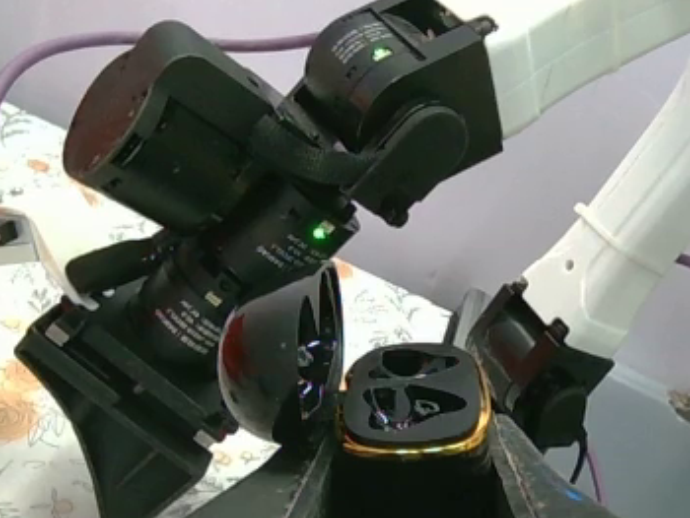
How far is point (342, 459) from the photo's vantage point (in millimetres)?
116

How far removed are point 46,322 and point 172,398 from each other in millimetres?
64

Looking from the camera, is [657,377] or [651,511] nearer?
[651,511]

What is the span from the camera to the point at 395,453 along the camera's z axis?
107 mm

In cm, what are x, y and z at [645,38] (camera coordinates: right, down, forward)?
(13.9, -10.2, 35.4)

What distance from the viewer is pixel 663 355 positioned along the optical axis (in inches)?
30.89

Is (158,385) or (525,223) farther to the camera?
(525,223)

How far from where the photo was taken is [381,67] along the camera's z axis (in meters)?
0.32

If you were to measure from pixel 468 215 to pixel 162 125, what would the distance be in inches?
20.55

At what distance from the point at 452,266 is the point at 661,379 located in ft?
0.84

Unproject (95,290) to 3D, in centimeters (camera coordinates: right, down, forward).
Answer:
(-11.0, 1.5, 35.6)

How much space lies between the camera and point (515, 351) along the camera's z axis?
1.554 feet

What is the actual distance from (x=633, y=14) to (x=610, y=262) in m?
0.15

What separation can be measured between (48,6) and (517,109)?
61.7cm

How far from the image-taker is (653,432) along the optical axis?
0.71 metres

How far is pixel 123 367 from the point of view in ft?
1.16

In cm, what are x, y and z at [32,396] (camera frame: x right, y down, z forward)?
(-18.7, 8.4, 47.8)

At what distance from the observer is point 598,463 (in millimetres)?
632

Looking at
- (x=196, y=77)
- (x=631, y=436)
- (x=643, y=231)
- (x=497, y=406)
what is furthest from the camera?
(x=631, y=436)

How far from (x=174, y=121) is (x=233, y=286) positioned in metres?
0.08

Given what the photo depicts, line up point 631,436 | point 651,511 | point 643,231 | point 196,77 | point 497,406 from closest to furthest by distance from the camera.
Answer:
point 196,77 → point 643,231 → point 497,406 → point 651,511 → point 631,436

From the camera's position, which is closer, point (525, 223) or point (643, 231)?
point (643, 231)

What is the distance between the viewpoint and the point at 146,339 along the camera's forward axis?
0.36 m
